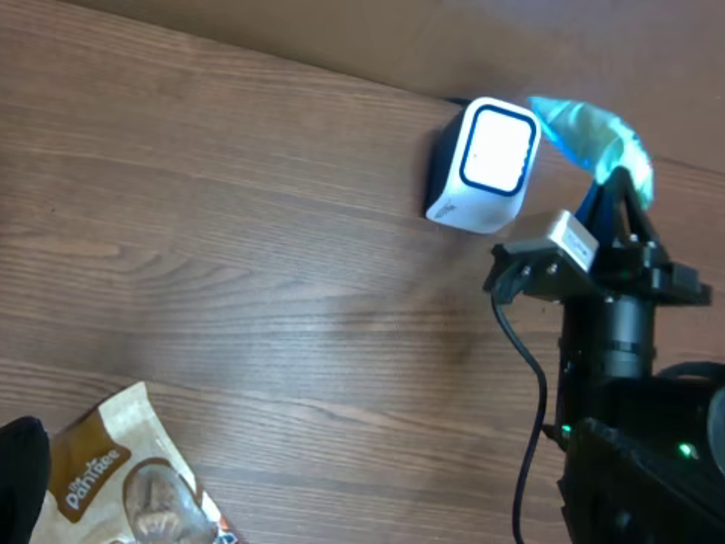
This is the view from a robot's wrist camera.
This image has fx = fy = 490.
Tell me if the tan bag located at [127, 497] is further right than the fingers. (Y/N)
N
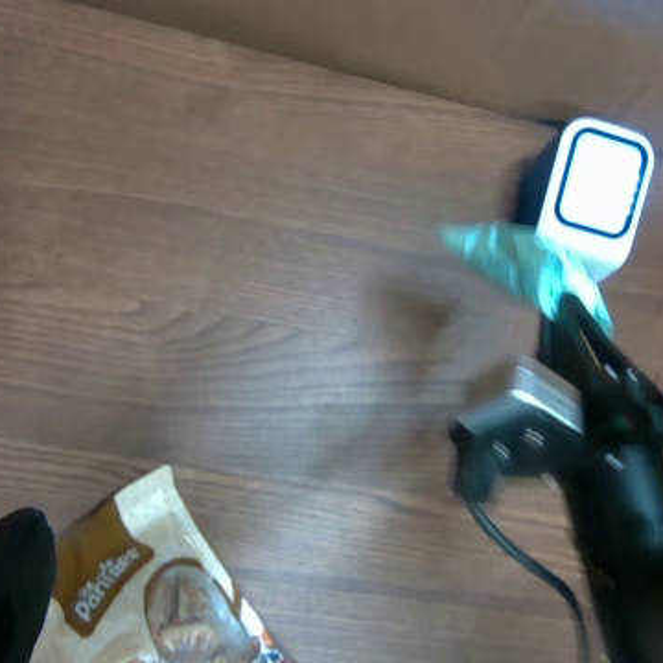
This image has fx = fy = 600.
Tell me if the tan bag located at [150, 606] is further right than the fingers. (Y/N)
N
